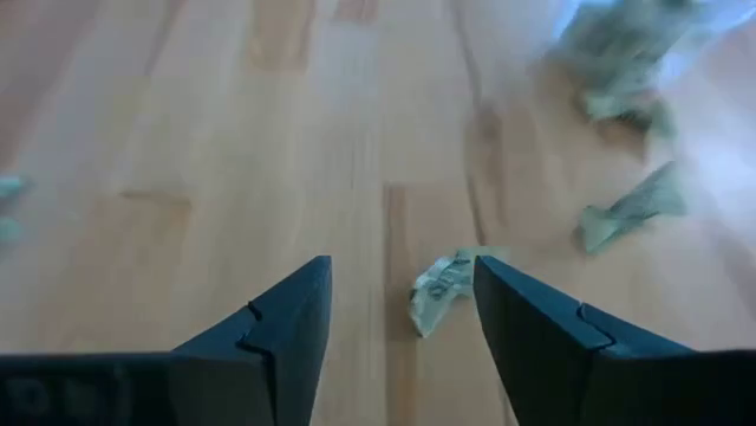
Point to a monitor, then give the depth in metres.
I can't find the monitor in this picture.

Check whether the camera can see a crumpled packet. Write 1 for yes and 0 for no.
1

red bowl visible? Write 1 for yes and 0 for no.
0

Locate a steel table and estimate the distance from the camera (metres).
I can't answer that: there isn't a steel table in the photo.

